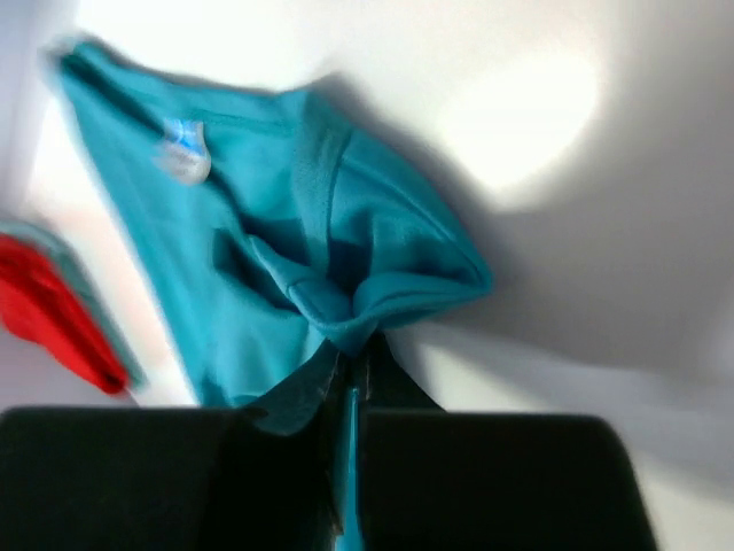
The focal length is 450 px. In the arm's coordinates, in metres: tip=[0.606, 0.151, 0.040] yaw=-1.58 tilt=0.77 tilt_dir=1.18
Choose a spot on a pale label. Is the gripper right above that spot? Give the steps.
Pale label: at (185, 150)
Where the gripper would land: (388, 309)
Error right in the image ≈ -0.094 m
Error up in the image ≈ 0.039 m
Image right, in the arm's axes = (cos(yaw), sin(yaw)) = (cos(-1.58), sin(-1.58)) = (-0.009, -1.000)
Image up, in the arm's axes = (-sin(yaw), cos(yaw)) = (1.000, -0.009)
Move = error right · image right + error up · image up = -0.094 · (-0.009, -1.000) + 0.039 · (1.000, -0.009) = (0.040, 0.094) m
New position = tip + move = (0.606, 0.151) + (0.040, 0.094) = (0.646, 0.245) m
Length of the move = √(0.040² + 0.094²) = 0.102 m
Lined up (within 0.02 m)? 0.102 ≥ 0.02, so no
